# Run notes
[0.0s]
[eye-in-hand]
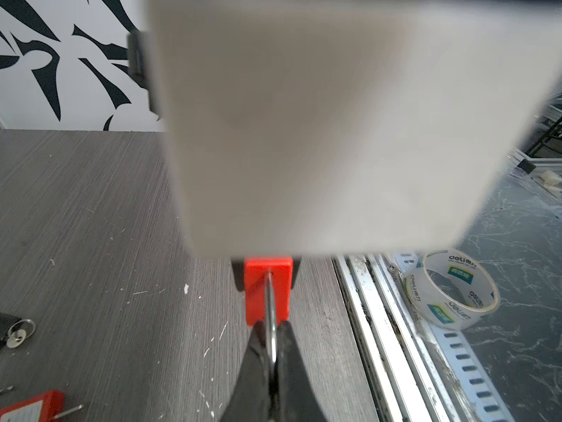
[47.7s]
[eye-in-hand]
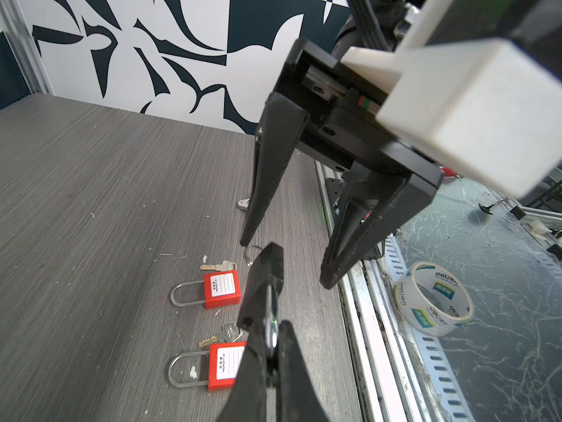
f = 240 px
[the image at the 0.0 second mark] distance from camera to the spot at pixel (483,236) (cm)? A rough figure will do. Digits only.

42

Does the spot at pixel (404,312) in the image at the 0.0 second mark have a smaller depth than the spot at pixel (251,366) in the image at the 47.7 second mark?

No

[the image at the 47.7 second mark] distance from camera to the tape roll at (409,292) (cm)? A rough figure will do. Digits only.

35

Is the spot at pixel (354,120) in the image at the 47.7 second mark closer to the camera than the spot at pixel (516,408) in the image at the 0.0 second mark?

Yes

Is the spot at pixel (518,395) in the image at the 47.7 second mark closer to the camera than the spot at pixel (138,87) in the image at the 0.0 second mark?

Yes

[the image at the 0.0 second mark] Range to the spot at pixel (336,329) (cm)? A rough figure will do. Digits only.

30

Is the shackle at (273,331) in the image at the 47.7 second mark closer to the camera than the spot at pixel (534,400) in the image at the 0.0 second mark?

Yes

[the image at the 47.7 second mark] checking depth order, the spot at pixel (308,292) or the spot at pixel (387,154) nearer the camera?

spot at pixel (387,154)

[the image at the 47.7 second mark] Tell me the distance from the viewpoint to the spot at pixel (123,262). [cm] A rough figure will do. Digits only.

32

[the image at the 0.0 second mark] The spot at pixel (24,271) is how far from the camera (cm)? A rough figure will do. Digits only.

30

